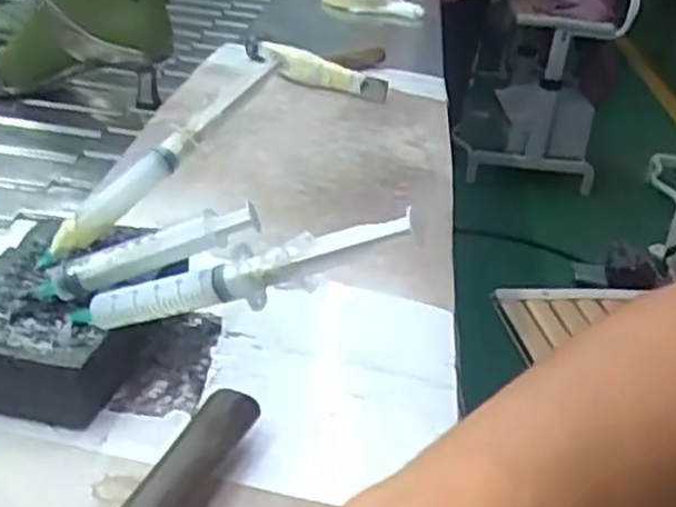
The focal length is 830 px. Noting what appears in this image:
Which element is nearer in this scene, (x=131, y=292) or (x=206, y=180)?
(x=131, y=292)

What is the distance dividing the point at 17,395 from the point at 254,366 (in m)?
0.11

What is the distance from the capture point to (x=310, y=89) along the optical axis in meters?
0.82

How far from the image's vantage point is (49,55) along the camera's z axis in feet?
2.87

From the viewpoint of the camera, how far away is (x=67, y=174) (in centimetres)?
71.7

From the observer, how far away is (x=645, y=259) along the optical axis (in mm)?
1905

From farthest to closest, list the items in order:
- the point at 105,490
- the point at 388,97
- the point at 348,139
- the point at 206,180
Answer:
the point at 388,97
the point at 348,139
the point at 206,180
the point at 105,490

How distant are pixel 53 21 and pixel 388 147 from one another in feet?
1.24

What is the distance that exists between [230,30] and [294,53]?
1.451 ft

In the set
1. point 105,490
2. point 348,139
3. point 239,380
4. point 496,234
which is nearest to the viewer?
point 105,490

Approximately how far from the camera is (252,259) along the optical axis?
1.115 ft

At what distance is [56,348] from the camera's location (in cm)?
37.0

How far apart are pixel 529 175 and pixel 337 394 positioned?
7.122 feet

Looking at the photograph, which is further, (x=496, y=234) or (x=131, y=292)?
(x=496, y=234)

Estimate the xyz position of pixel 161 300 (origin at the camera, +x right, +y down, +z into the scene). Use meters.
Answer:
(-0.075, 0.020, 0.357)

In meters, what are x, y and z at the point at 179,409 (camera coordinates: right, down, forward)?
(-0.073, 0.072, 0.385)

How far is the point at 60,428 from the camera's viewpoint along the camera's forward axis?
366 mm

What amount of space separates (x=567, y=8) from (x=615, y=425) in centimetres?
238.2

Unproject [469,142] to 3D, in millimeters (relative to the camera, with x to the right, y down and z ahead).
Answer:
(404, -339, 2530)

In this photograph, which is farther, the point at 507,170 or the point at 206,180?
the point at 507,170

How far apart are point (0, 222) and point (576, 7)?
2182 mm

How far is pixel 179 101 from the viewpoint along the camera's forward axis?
73.2cm

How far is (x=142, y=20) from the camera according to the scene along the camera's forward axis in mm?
838
